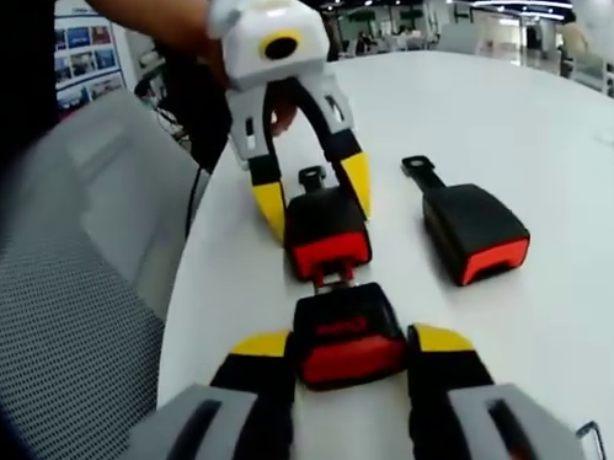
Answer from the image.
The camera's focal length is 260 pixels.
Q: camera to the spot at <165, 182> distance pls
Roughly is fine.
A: Approximately 28cm.
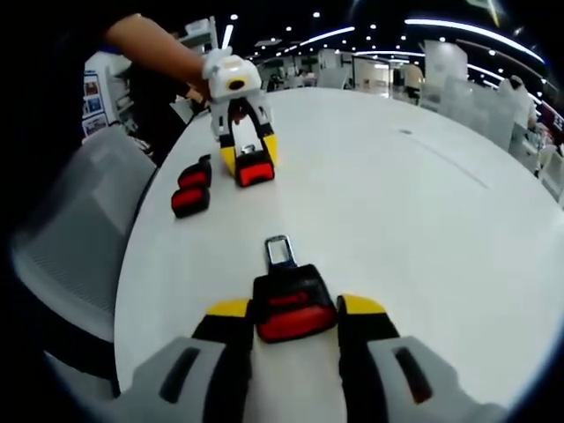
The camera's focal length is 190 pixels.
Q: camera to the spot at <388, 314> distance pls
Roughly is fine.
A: Approximately 11cm.
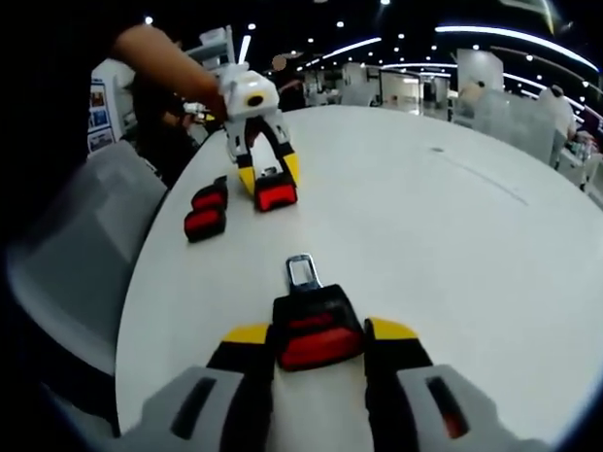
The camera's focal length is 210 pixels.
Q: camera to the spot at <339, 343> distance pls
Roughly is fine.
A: Approximately 9cm.
